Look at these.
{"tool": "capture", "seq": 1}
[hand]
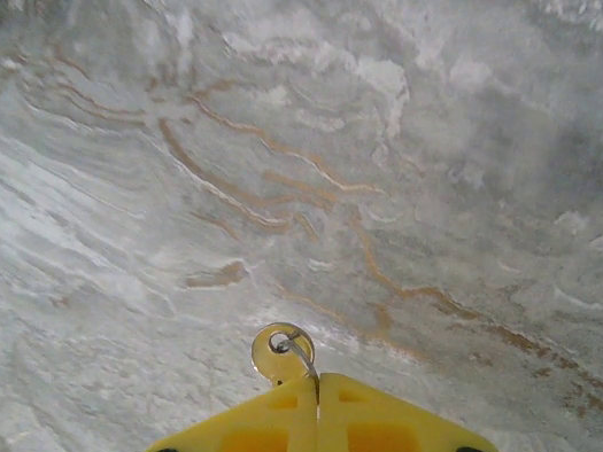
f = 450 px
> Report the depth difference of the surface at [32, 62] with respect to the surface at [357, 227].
5.0 centimetres
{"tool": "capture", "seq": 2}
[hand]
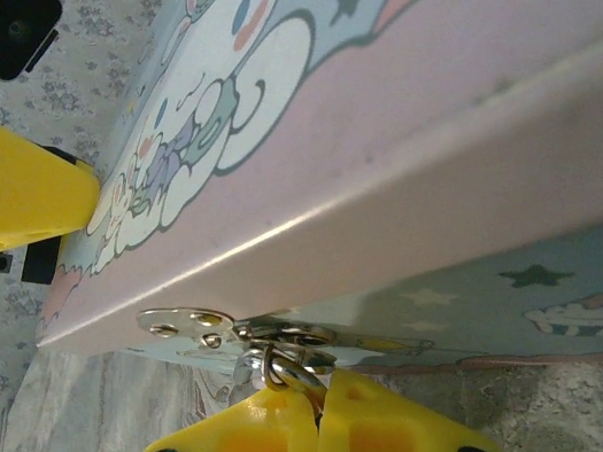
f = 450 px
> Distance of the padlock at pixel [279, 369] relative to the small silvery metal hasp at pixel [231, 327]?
1.4 centimetres
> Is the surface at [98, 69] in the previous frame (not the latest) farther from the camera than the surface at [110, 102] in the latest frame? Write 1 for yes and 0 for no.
0
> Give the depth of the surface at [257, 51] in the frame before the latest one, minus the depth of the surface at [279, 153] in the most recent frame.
7.1 centimetres
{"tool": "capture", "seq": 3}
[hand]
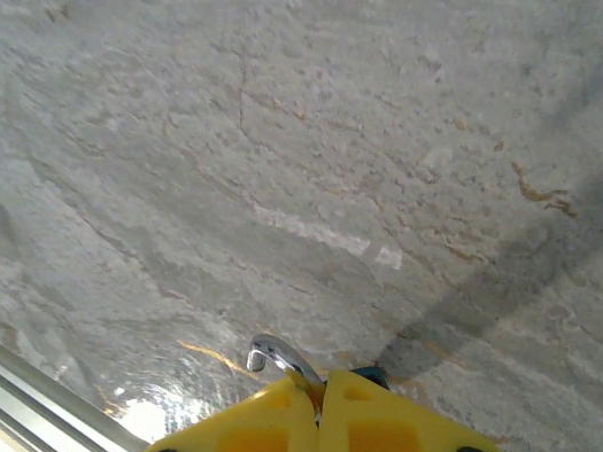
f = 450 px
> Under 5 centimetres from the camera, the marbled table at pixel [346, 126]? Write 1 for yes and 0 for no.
0
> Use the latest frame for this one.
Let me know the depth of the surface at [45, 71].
16.0 centimetres
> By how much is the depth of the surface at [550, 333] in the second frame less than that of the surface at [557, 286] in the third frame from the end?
2.6 centimetres
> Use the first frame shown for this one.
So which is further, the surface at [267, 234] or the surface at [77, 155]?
the surface at [77, 155]
